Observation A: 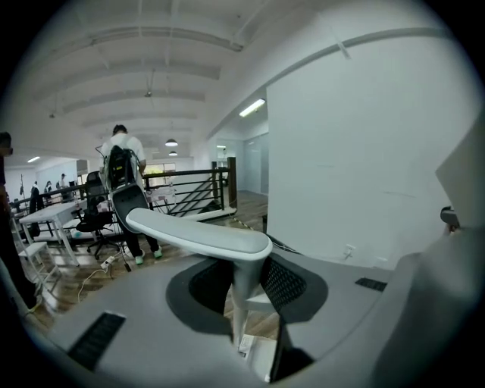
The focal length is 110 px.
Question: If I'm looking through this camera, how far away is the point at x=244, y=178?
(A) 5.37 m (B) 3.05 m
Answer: (A) 5.37 m

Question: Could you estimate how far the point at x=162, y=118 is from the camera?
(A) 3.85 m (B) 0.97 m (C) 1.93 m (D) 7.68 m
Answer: (A) 3.85 m

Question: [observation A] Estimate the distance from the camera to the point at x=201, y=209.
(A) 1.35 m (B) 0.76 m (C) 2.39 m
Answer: (C) 2.39 m

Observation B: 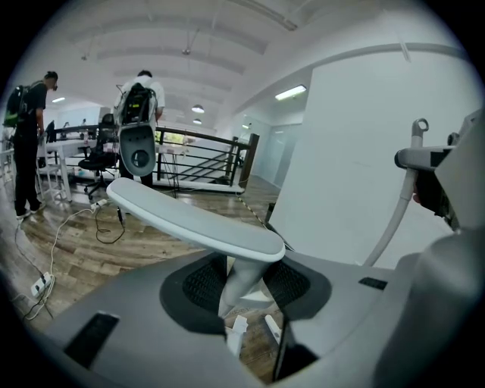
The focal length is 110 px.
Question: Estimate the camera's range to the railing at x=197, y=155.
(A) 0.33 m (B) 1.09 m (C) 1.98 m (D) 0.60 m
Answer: (C) 1.98 m

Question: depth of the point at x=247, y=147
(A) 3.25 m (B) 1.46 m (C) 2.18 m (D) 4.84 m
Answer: (C) 2.18 m

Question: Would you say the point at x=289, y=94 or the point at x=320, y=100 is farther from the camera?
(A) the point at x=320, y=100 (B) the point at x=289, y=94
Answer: (B) the point at x=289, y=94

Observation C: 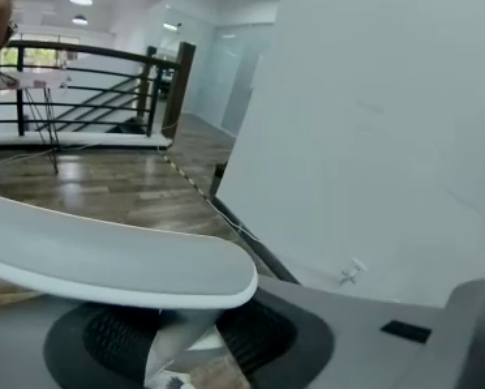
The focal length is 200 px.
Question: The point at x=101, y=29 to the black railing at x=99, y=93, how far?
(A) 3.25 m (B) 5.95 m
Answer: (B) 5.95 m

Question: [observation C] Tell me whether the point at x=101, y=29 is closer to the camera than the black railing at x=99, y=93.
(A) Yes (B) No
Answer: (B) No

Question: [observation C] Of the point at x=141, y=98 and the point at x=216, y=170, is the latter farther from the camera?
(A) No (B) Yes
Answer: (A) No

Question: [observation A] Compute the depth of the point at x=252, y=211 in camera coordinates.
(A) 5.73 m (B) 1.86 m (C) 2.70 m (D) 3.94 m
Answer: (C) 2.70 m

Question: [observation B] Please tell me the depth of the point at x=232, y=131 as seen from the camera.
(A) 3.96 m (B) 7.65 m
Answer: (A) 3.96 m

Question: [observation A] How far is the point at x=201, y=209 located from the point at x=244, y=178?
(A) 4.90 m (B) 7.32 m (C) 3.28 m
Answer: (C) 3.28 m

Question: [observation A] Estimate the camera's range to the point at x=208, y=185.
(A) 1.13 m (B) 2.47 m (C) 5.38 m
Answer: (B) 2.47 m

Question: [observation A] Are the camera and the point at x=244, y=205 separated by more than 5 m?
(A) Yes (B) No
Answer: (B) No

